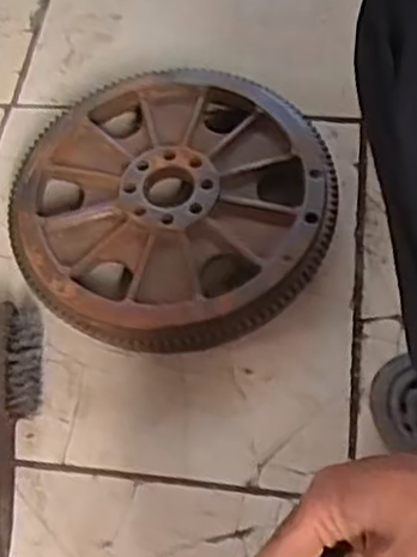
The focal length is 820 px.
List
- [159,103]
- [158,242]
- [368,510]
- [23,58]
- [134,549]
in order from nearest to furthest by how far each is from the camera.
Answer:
[368,510], [134,549], [158,242], [159,103], [23,58]

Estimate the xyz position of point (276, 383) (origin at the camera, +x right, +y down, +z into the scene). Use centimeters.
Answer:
(6.1, 9.4, 75.6)

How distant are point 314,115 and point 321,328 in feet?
0.825

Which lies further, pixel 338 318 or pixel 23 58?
pixel 23 58

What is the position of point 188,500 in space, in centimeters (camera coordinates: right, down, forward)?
(-1.7, 18.7, 71.4)

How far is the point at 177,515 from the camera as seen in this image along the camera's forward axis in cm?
71.0

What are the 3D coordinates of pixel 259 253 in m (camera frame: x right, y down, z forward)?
(0.048, -0.024, 0.774)

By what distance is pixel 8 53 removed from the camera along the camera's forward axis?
38.06 inches

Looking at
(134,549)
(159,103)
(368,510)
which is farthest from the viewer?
(159,103)

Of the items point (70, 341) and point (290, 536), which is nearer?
point (290, 536)

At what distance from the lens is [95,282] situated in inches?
31.09

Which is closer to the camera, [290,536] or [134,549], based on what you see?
[290,536]

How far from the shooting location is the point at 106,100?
33.91 inches

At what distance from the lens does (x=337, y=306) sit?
797 millimetres

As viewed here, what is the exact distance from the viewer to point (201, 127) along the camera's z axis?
2.801 feet

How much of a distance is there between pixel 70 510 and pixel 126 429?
8.3 centimetres

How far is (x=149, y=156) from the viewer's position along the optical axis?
82.1 centimetres

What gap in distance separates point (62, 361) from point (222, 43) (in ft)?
1.369

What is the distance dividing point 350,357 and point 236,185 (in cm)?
20.0

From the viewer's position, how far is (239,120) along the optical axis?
89.1 cm

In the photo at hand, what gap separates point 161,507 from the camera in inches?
28.08

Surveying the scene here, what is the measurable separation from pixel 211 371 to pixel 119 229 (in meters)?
0.165

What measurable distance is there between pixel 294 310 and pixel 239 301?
75mm
